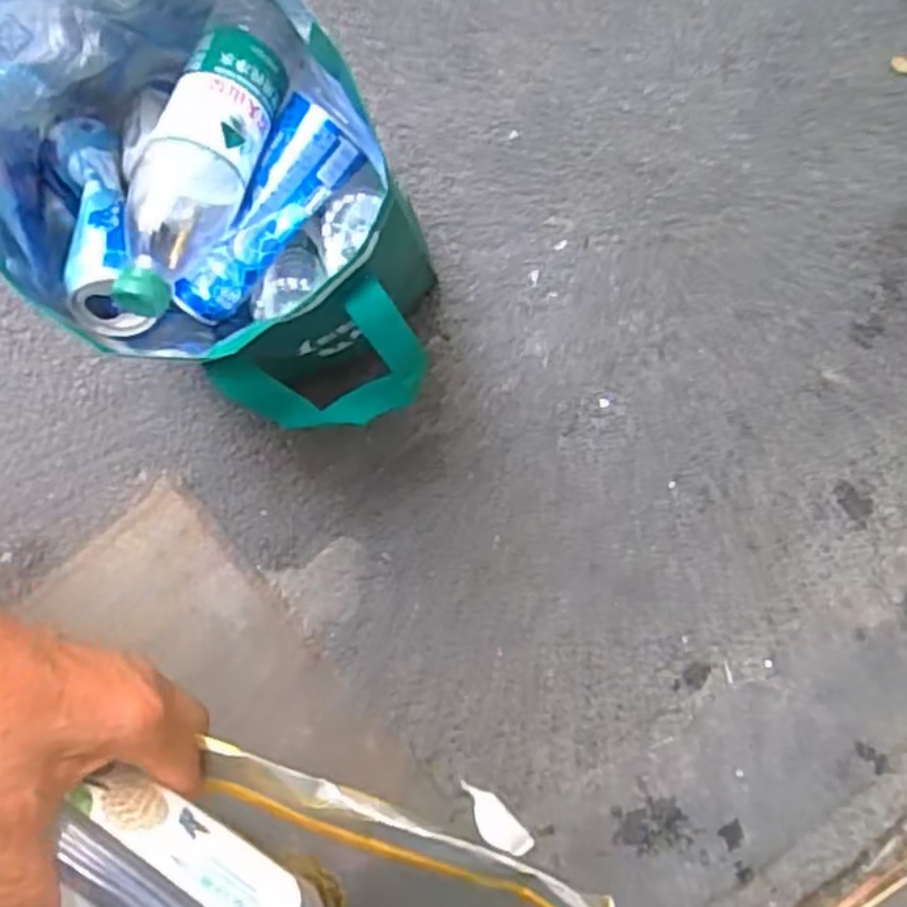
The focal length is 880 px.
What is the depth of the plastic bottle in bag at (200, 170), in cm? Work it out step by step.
Edge pixels: (261, 39), (124, 310)
Actual size ≈ 19.5 cm
Size in the image = √((261 - 124)² + (310 - 39)²) = 304 px
Distance from the camera = focal length × actual size / size in the image = 880 × 19.5 / 304 = 56.4 cm
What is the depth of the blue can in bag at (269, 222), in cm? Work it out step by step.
Edge pixels: (333, 117), (207, 325)
Actual size ≈ 16.2 cm
Size in the image = √((333 - 207)² + (325 - 117)²) = 243 px
Distance from the camera = focal length × actual size / size in the image = 880 × 16.2 / 243 = 58.7 cm
